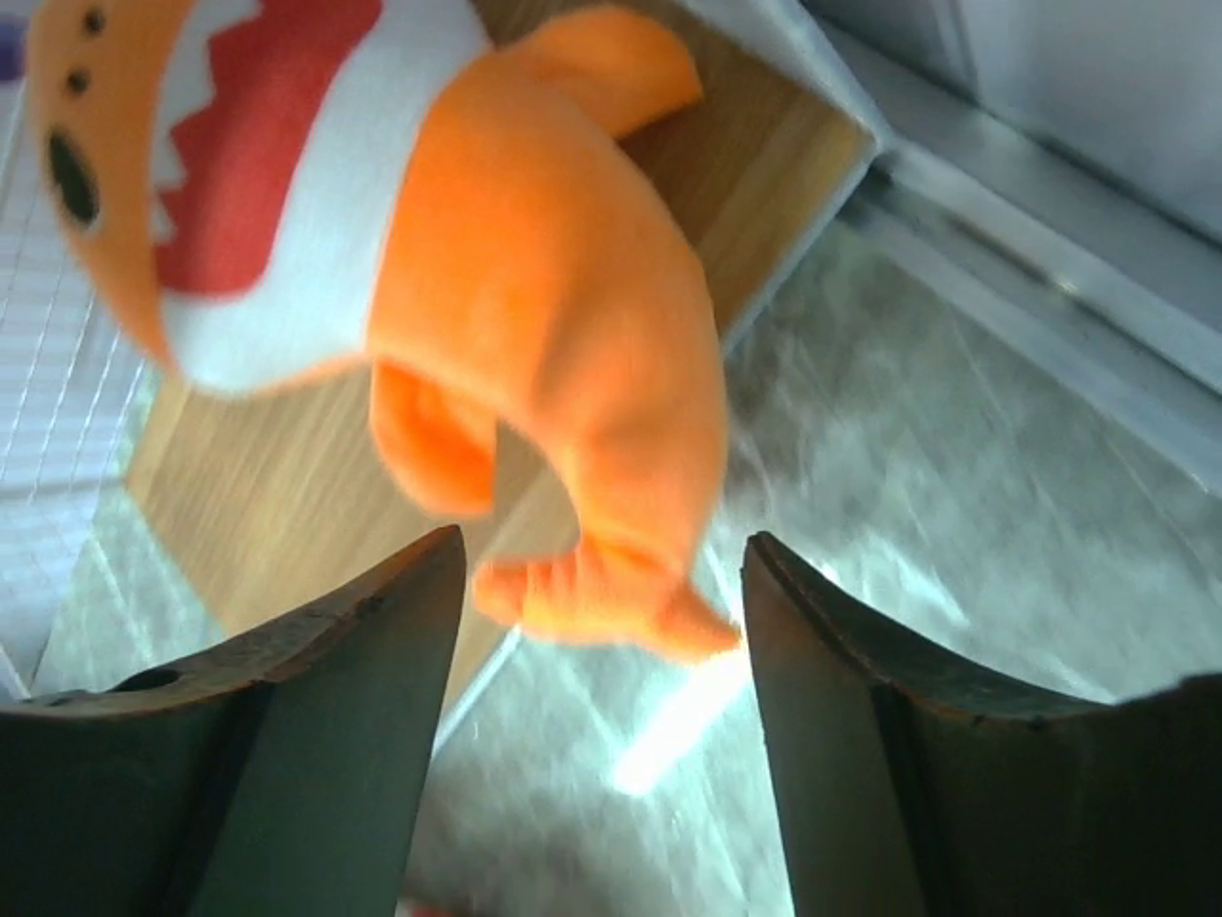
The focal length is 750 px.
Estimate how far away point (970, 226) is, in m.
0.186
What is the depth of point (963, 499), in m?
0.184
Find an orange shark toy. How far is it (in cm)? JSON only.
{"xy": [308, 190], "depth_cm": 15.1}
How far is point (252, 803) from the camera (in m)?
0.068
